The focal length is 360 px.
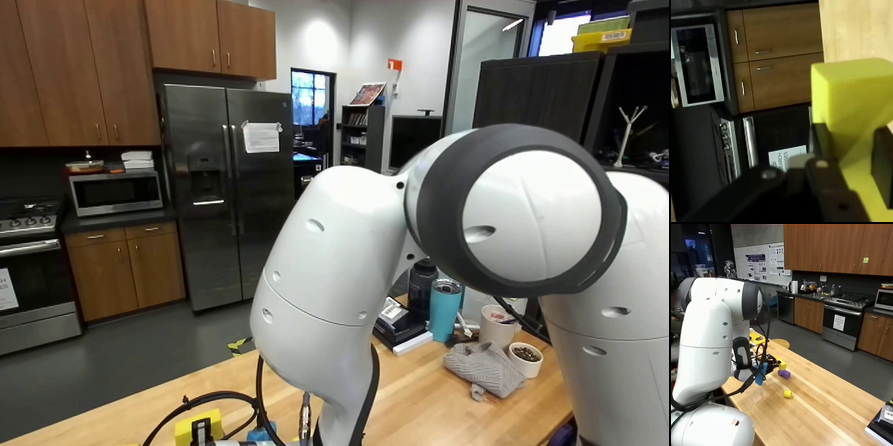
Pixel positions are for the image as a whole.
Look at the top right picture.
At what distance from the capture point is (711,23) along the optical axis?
2.53m

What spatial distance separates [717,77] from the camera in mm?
2610

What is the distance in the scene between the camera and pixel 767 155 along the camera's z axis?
8.415ft

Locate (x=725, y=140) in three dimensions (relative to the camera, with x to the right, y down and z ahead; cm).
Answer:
(-41.1, 21.3, 261.5)

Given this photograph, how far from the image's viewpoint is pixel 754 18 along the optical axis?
2.41 meters

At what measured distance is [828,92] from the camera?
15.3cm

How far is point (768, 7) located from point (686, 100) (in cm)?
87.3

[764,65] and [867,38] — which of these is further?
[764,65]

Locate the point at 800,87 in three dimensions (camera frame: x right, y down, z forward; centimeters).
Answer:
(13.2, -17.1, 260.7)

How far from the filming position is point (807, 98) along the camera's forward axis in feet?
8.68

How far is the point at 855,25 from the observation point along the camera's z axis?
1.218 ft

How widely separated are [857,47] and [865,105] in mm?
232

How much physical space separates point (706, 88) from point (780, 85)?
56.0 cm

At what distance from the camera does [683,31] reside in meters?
2.57

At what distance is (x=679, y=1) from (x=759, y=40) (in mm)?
572

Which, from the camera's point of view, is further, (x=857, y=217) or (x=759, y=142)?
(x=759, y=142)

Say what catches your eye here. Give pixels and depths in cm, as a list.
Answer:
- yellow block (862, 85): 15.3 cm

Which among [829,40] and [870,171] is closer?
[870,171]
